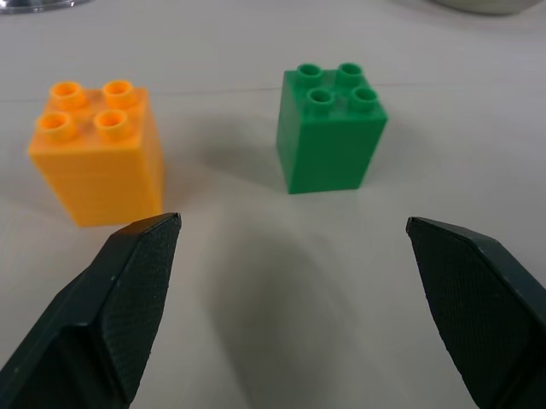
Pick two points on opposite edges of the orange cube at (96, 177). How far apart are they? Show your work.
Actual size ~ 5.0 cm
Endpoints: (93, 89), (99, 225)
Size in the image = sqrt((99 - 93)**2 + (225 - 89)**2) = 136 px
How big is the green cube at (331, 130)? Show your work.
Actual size ~ 5.0 cm
Endpoints: (331, 69), (331, 190)
Size in the image = 190 - 69 = 121 px
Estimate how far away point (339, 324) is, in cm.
10.8
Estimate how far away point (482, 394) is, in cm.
6.6
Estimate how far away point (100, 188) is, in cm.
11.5
